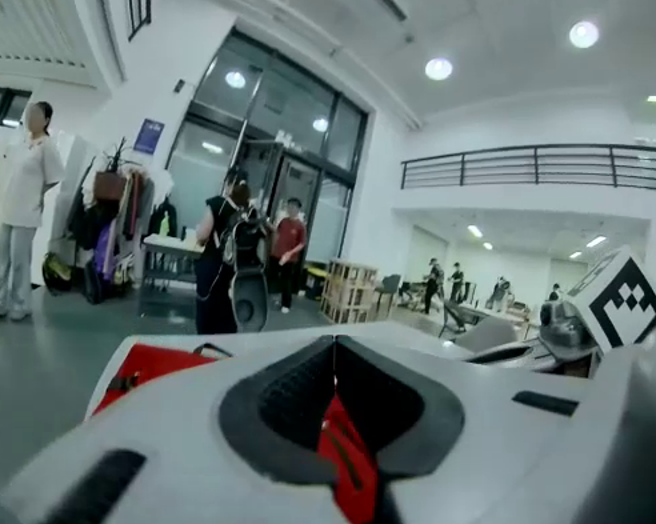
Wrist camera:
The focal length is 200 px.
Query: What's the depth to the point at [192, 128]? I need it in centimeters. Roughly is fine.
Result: 233 centimeters
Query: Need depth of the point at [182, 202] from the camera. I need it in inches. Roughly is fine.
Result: 100 inches
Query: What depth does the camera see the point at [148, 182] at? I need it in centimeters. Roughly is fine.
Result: 179 centimeters
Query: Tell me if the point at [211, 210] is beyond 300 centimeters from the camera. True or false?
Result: false
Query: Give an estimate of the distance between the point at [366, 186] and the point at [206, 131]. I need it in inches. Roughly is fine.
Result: 126 inches
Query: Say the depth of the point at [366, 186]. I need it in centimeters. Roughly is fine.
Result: 410 centimeters
